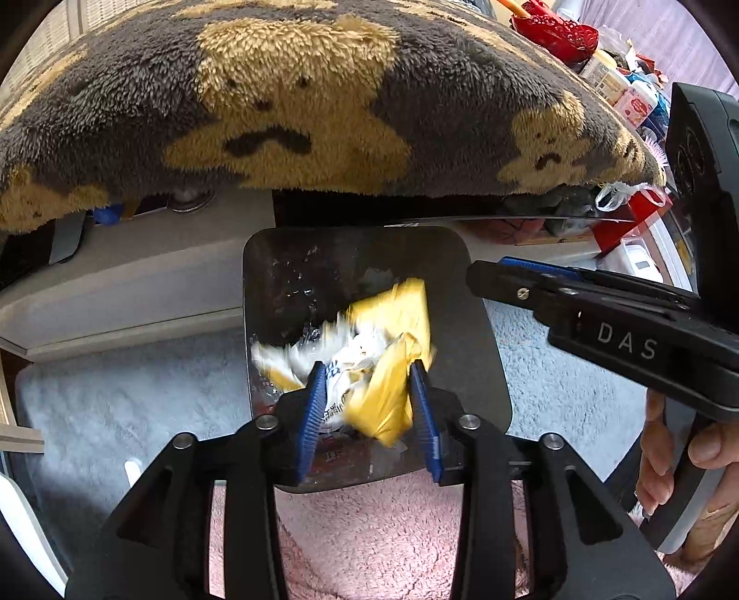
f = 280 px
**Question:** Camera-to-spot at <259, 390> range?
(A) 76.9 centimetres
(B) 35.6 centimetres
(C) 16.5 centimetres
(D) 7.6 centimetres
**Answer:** C

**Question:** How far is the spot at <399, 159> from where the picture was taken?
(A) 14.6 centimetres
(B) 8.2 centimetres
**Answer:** A

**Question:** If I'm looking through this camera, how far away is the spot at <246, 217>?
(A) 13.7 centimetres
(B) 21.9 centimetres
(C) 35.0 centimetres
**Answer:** B

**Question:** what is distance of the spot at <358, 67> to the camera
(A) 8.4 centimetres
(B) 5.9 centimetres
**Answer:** A

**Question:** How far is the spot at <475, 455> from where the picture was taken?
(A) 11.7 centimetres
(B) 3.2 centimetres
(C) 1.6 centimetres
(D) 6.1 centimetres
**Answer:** D

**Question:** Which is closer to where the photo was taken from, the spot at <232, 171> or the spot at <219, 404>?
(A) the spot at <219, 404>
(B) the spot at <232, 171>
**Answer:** B

